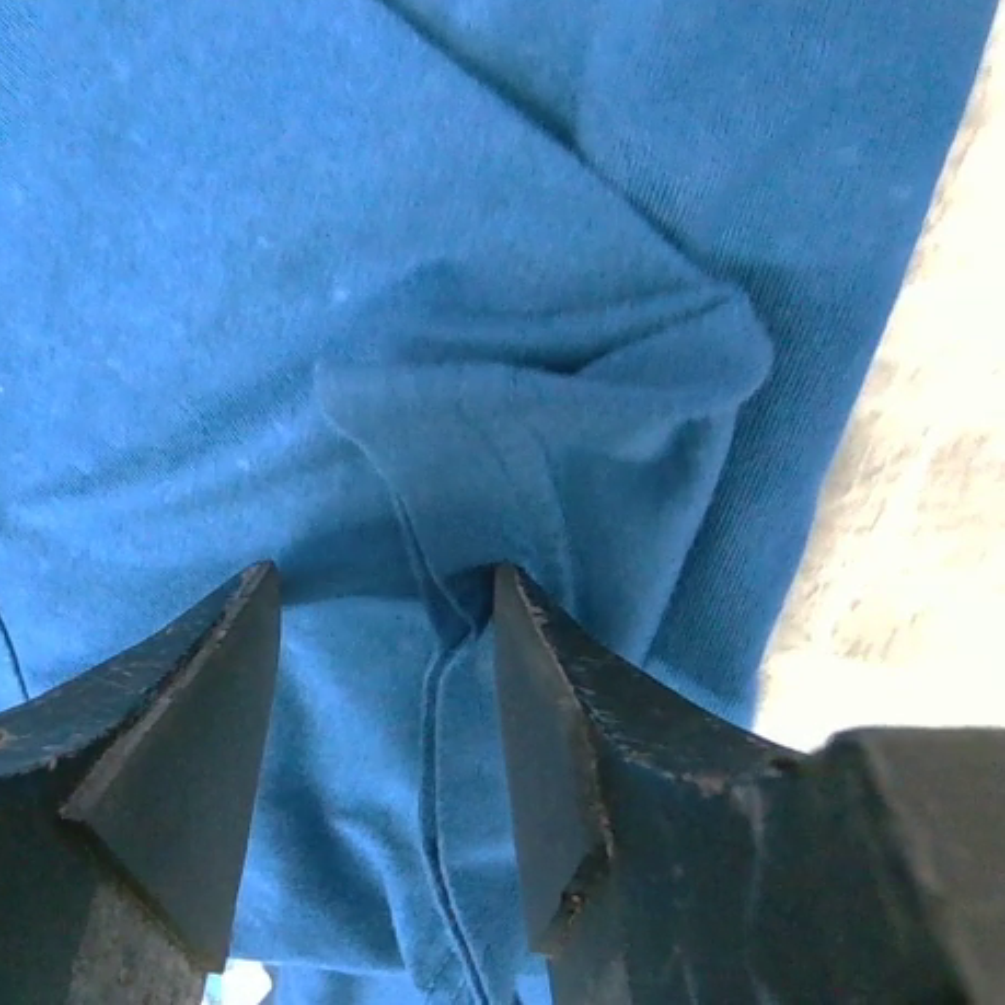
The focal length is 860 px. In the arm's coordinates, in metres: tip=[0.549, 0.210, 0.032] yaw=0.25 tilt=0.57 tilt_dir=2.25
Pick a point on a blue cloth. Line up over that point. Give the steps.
Blue cloth: pixel (125, 281)
Spot straight below the gripper: (391, 569)
Error right in the picture ≈ -0.044 m
Error up in the picture ≈ 0.050 m
Picture right, in the arm's axes = (cos(yaw), sin(yaw)) = (cos(0.25), sin(0.25)) = (0.969, 0.247)
Picture up, in the arm's axes = (-sin(yaw), cos(yaw)) = (-0.247, 0.969)
Move = error right · picture right + error up · picture up = -0.044 · (0.969, 0.247) + 0.050 · (-0.247, 0.969) = (-0.055, 0.038) m
Target = tip + move = (0.549, 0.210) + (-0.055, 0.038) = (0.494, 0.248) m
Distance to move = √((-0.055)² + 0.038²) = 0.067 m
Lined up before moving (within 0.02 m)? 0.067 ≥ 0.02, so no
